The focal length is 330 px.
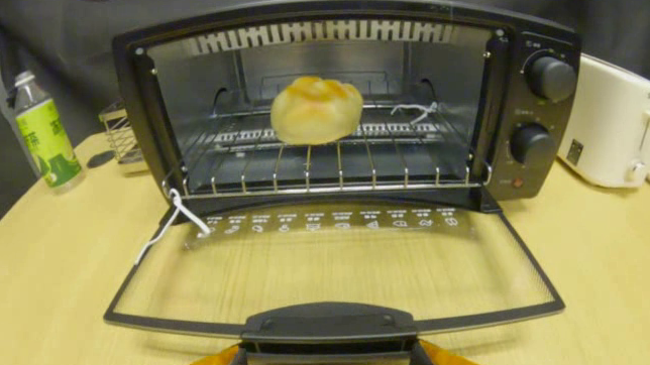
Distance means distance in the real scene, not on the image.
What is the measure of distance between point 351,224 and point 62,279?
28.4 cm

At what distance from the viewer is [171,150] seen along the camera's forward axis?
231 millimetres

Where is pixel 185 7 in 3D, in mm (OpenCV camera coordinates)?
(-246, -377, 480)

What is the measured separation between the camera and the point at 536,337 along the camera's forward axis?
0.157 m

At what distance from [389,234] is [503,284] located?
102 mm

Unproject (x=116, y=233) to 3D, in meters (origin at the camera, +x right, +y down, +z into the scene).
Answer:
(-0.210, 0.050, 0.283)

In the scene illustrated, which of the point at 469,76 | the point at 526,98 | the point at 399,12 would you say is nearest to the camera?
the point at 399,12

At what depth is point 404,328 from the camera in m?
0.134

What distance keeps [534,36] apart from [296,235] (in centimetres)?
25.6

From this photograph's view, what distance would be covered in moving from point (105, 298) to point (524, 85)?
36.8cm

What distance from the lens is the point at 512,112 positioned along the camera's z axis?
0.208m

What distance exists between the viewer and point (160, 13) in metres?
0.478

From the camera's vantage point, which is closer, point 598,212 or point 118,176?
point 598,212

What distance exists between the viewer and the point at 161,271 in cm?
23.7

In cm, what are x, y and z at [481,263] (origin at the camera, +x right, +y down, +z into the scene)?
(11.9, 6.7, 22.3)

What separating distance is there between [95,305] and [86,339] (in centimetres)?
3.8

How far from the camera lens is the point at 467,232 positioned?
0.256 meters

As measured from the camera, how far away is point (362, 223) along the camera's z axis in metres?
0.277

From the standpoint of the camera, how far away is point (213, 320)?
0.634 feet

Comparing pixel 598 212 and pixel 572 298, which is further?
pixel 598 212

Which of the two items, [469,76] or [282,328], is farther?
[469,76]

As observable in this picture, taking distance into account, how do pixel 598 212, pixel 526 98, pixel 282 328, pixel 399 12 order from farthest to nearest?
pixel 598 212
pixel 526 98
pixel 399 12
pixel 282 328

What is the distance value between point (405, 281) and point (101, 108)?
67.5cm
